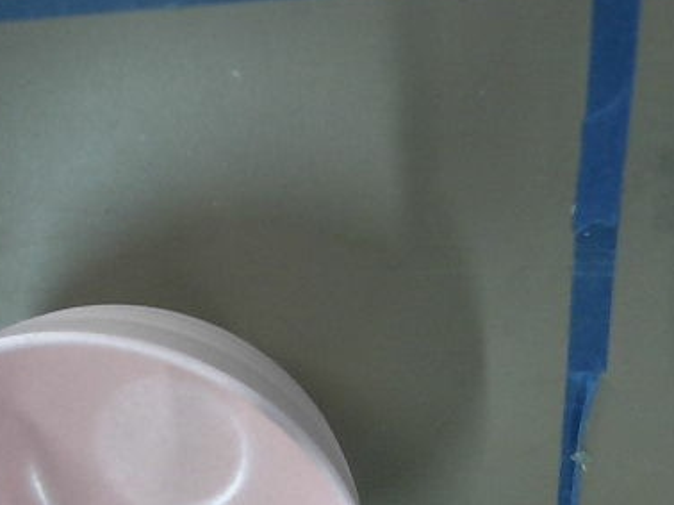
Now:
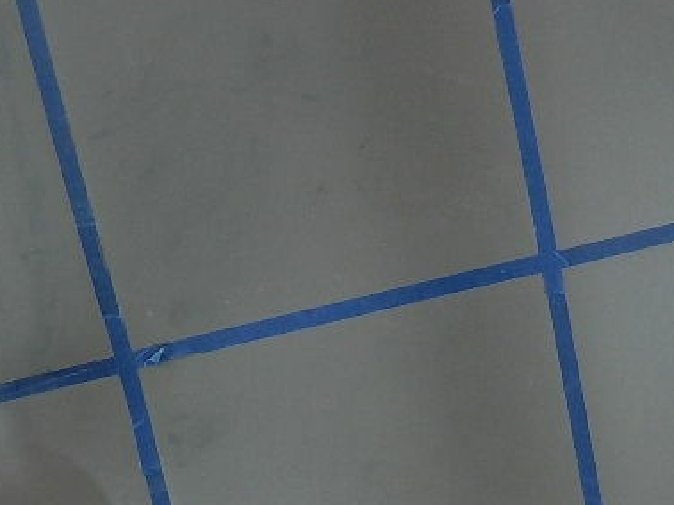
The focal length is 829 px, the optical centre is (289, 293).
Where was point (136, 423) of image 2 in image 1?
[596, 110]
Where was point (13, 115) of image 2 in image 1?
out of view
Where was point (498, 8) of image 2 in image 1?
out of view
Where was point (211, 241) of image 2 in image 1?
out of view
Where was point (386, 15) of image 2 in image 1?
out of view
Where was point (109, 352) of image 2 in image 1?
out of view
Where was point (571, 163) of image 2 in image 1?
out of view
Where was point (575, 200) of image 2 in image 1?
out of view
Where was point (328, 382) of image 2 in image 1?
out of view
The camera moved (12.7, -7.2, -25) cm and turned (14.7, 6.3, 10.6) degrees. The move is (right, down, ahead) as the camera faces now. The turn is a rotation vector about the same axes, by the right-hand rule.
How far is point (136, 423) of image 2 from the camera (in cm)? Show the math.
In image 1: (596, 110)
Lens distortion: small
With the camera's turn undone = (596, 110) rotated by (-14.7, -6.3, -10.6) degrees = (472, 285)
Parallax in x = 472 - 136 = 336 px
Pixels from centre = 472 - 289 = 183 px
Depth = (focal length · move right - pixels from centre · move ahead) / parallax = (829 · 12.7 - 183 · (-25)) / 336 = (10528.3 - (-4575)) / 336 = 15103.3 / 336 = 45.0 cm
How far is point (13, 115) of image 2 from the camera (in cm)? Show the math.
In image 1: out of view, so can't triangulate
Depth ≈ 42.2 cm
